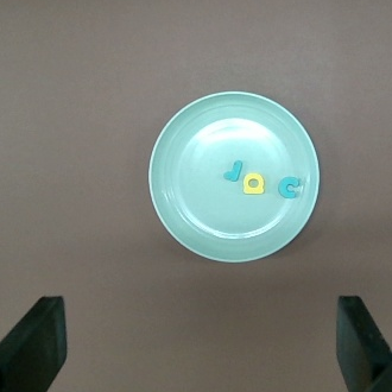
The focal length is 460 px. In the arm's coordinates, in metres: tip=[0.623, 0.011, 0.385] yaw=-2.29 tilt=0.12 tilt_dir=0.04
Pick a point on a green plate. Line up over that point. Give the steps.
Green plate: at (204, 204)
Where the gripper would land: (251, 185)
Error right in the picture ≈ -0.057 m
Error up in the picture ≈ -0.023 m
Picture right, in the arm's axes = (cos(yaw), sin(yaw)) = (cos(-2.29), sin(-2.29)) = (-0.659, -0.752)
Picture up, in the arm's axes = (-sin(yaw), cos(yaw)) = (0.752, -0.659)
Move = error right × picture right + error up × picture up = -0.057 × (-0.659, -0.752) + (-0.023) × (0.752, -0.659) = (0.020, 0.058) m
Goal = tip + move = (0.623, 0.011) + (0.020, 0.058) = (0.643, 0.069) m
Length of the move = √(0.020² + 0.058²) = 0.061 m
Lined up to begin with (within 0.02 m)? 0.061 ≥ 0.02, so no
